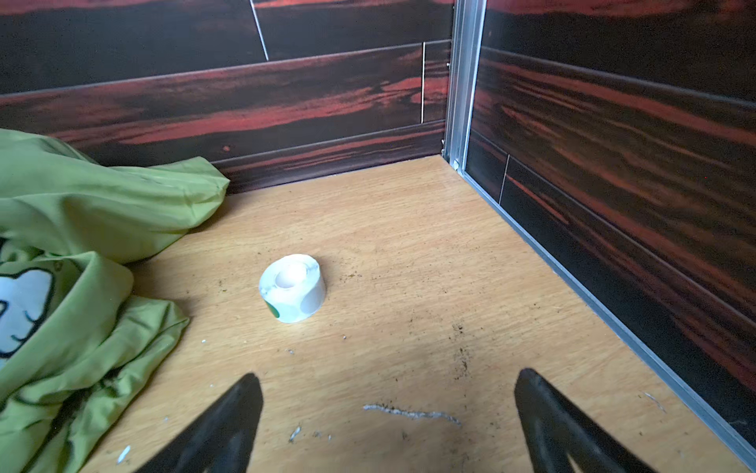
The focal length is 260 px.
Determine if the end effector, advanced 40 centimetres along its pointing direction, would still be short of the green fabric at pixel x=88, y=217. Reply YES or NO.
NO
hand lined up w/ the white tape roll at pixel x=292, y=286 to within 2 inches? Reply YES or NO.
NO
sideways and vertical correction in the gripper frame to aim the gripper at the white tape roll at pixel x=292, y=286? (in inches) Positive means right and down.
[-3.1, 2.1]
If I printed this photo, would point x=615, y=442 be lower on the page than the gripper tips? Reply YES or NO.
YES
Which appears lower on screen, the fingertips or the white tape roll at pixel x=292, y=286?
the fingertips
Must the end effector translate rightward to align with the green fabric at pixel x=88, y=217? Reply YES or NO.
NO
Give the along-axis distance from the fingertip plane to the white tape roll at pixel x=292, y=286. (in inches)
4.8
